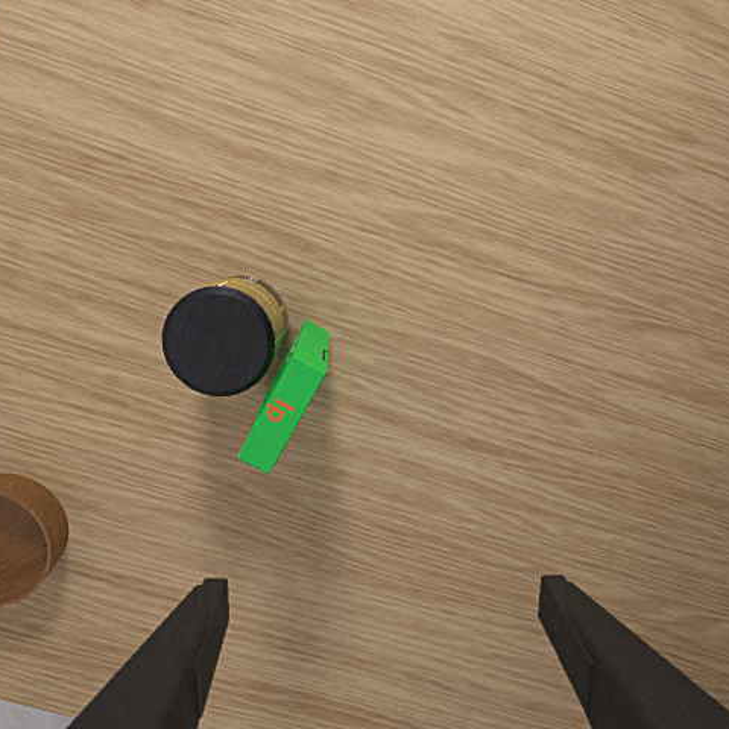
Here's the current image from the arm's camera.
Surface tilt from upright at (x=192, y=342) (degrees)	90°
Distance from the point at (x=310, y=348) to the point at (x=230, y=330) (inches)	2.0 in
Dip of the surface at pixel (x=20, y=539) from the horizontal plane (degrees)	0°
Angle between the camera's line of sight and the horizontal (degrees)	78°
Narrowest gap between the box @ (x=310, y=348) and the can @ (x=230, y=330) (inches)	0.3 in
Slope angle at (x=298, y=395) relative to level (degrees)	0°
